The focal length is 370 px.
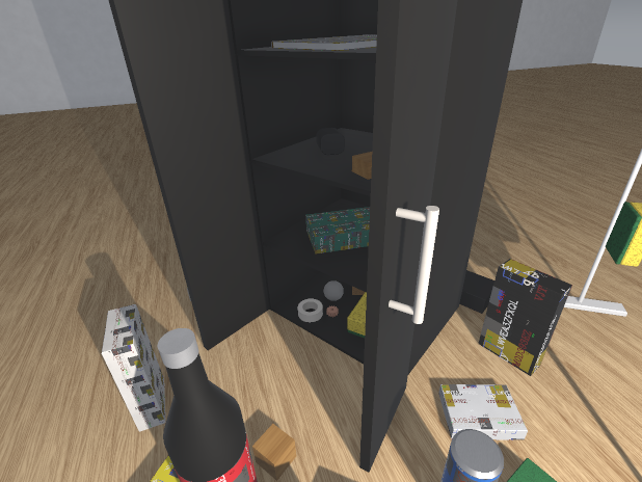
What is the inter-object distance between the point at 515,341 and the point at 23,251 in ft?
4.081

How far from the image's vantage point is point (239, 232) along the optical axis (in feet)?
2.152

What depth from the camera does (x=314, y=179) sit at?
0.545 metres

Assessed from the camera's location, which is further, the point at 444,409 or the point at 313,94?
the point at 313,94

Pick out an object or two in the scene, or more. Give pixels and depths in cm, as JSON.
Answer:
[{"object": "box", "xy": [482, 410], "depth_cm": 54.7}, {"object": "bottle", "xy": [203, 423], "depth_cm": 33.5}, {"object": "book", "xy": [328, 45], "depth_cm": 46.0}]

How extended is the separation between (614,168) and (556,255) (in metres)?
0.807

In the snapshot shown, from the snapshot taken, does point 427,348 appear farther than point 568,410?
Yes

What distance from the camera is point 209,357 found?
26.86 inches

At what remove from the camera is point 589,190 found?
4.162 ft

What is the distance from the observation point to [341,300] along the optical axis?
0.799m

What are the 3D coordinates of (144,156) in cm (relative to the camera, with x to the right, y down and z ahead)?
(-84.7, -40.6, 177.1)

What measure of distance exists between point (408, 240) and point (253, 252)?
0.384 meters

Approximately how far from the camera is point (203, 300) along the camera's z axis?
2.117 ft

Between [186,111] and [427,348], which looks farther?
[427,348]

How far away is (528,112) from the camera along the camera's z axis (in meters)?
2.305

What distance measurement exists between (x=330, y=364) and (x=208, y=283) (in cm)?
26.1

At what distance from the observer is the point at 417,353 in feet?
2.087

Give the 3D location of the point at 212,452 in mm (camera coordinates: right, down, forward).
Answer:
(-101, 196, 340)
